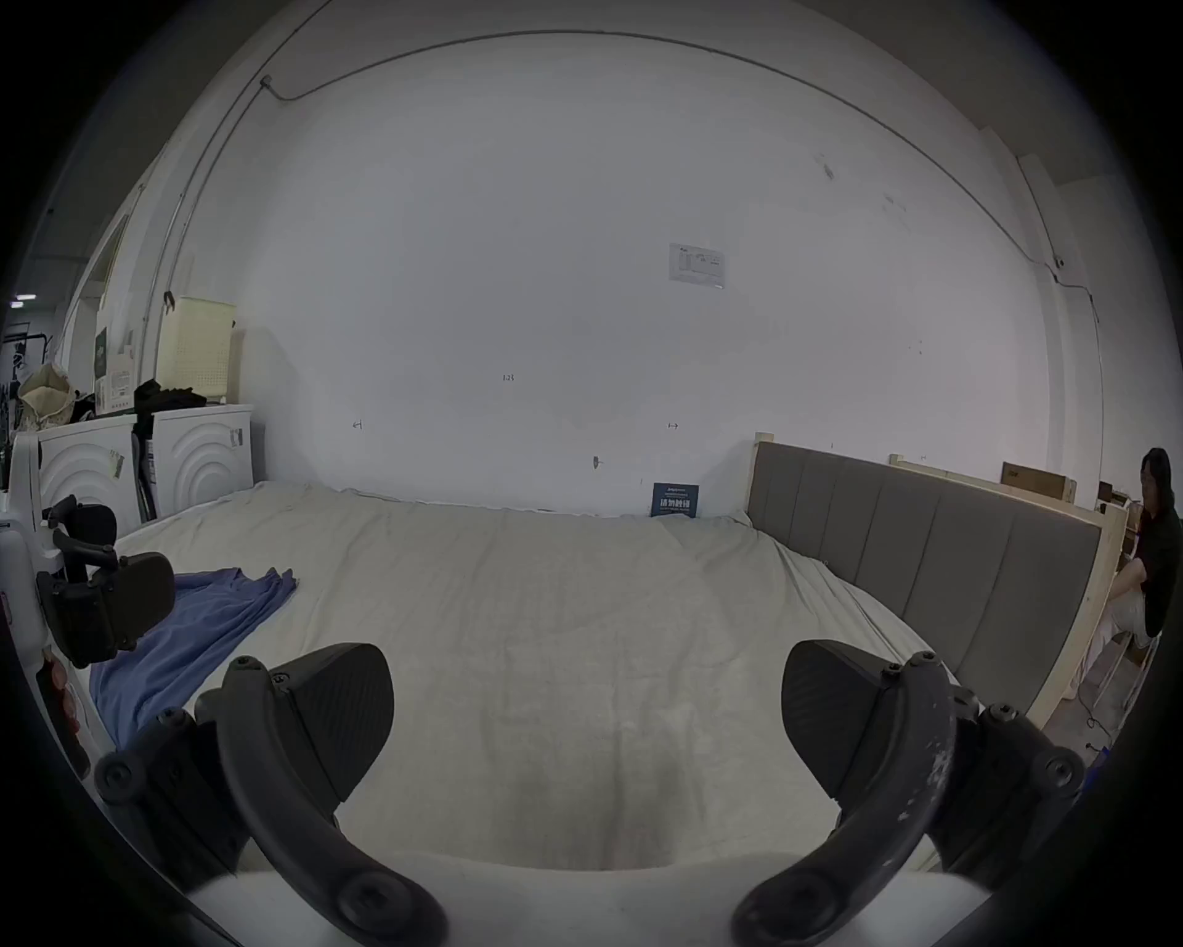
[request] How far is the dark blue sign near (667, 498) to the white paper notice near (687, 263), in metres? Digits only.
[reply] 0.911
